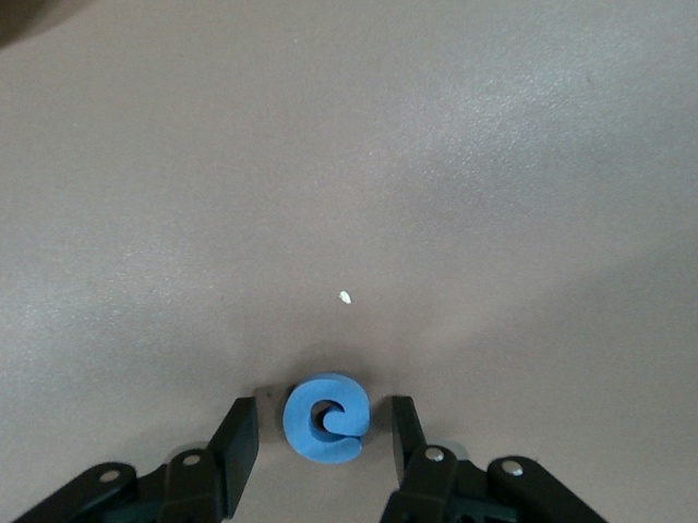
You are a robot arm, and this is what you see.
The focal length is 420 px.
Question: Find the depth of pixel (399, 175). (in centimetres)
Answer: 15.5

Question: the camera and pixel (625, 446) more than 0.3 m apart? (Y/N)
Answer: N

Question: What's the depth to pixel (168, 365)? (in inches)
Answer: 6.3

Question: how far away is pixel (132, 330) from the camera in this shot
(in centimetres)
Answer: 15.9

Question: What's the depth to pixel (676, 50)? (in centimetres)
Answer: 15.1

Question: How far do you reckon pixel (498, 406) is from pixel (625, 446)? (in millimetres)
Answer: 50

